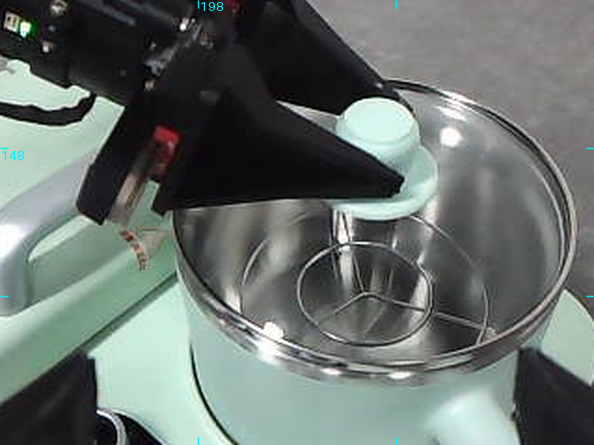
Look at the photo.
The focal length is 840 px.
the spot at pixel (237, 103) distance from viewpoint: 25.9 cm.
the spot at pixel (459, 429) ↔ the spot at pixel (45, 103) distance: 29.6 cm.
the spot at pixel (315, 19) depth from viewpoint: 31.5 cm.
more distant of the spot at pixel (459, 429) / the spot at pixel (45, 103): The spot at pixel (45, 103).
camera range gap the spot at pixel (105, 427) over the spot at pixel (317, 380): 5.2 cm.
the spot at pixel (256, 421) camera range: 33.0 cm.
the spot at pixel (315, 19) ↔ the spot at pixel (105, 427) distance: 18.1 cm.
